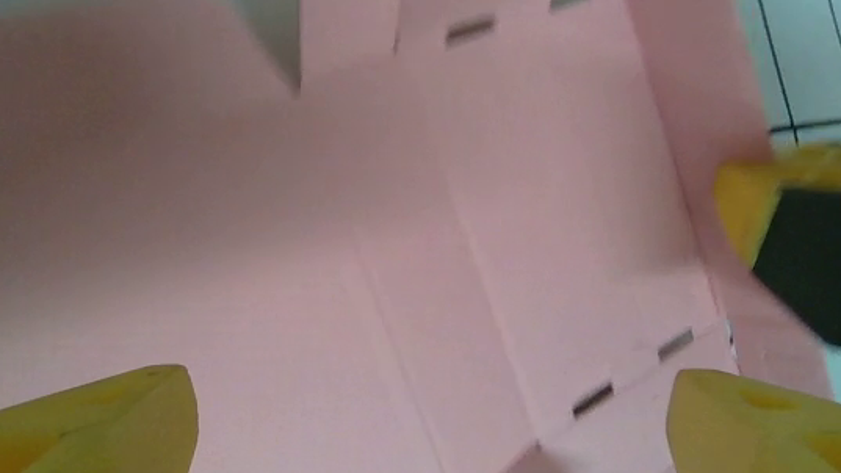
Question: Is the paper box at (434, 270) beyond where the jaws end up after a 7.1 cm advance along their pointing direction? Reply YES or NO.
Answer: YES.

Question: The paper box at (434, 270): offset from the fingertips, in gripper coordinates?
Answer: Right by 0.2 cm, then down by 4.9 cm, then forward by 10.2 cm.

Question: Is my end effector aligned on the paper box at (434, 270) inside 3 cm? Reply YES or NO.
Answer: NO.

